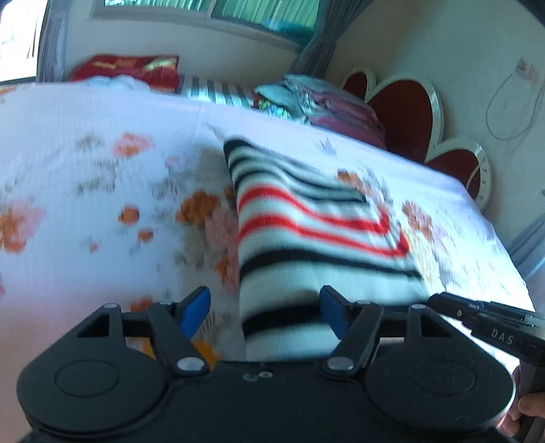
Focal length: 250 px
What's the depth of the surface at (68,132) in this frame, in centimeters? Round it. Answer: about 25 cm
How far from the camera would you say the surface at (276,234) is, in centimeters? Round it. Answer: about 18 cm
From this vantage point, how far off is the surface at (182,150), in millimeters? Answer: about 307 mm
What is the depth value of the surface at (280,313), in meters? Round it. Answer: about 0.15 m
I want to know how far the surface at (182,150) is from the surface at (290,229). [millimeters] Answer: about 202 mm
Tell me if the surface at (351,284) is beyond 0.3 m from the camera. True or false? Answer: false
